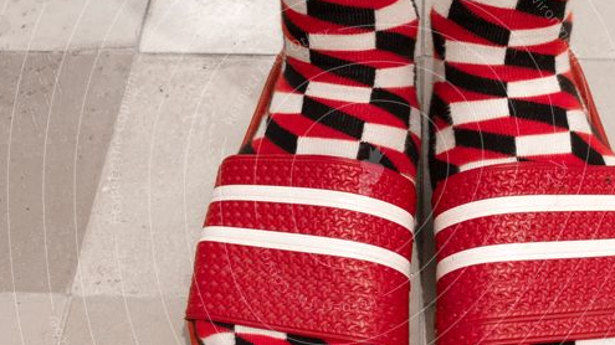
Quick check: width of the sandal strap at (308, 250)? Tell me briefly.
That'd be about 10.0 centimeters.

